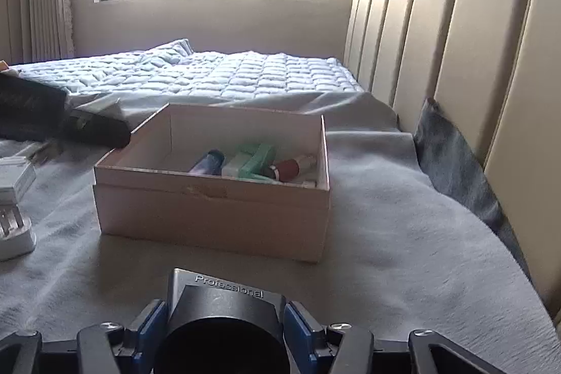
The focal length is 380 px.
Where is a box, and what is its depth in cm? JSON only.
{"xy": [214, 206], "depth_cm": 29.9}
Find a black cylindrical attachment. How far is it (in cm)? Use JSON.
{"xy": [224, 348], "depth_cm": 11.7}
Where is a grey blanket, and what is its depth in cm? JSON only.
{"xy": [397, 257], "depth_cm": 30.7}
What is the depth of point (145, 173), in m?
0.298
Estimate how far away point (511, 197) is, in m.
0.263
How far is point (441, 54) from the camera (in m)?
0.436
